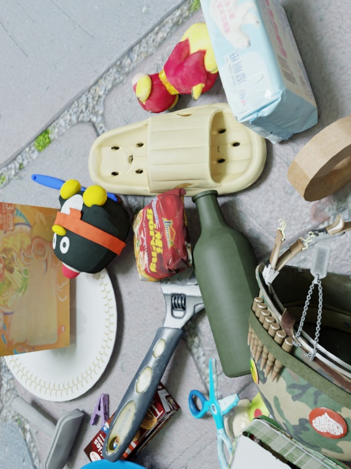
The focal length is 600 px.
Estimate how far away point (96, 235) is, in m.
0.72
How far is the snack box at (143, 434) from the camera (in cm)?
76.6
